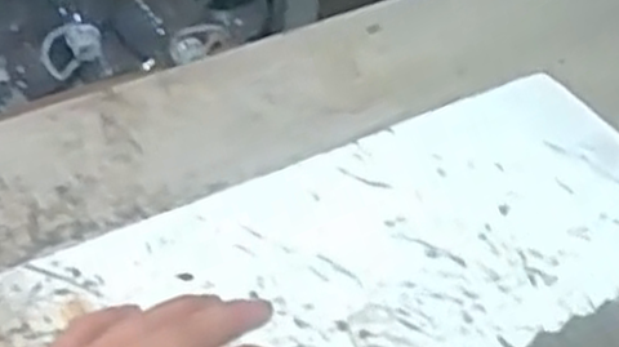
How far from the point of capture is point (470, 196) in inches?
22.73

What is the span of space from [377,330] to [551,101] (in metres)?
0.232

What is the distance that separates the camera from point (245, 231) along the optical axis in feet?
1.804

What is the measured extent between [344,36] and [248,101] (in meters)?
0.094

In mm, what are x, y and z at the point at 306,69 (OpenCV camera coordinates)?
(-2, -69, 660)

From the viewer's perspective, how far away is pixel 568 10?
73.6 cm

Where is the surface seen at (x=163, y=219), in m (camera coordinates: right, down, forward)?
(-0.080, 0.025, 0.554)

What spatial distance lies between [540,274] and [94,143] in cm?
27.1

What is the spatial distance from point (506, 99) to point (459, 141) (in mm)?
63

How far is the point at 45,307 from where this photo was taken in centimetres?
50.5

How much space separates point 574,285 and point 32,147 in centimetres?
32.2

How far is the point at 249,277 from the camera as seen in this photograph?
529mm

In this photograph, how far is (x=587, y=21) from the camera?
28.68 inches

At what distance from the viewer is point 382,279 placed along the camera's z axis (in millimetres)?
533

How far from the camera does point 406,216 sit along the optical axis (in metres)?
0.566

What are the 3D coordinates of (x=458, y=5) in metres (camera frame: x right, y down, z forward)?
(0.110, -0.123, 0.729)

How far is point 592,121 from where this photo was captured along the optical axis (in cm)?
64.3
